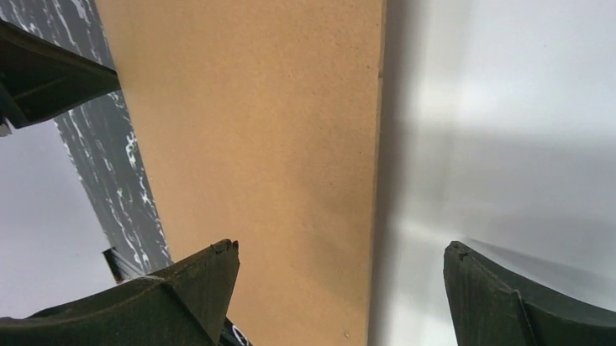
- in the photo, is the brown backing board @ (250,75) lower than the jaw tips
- No.
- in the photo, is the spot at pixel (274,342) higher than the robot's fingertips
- No.
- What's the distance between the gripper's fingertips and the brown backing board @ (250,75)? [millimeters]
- About 111 millimeters.
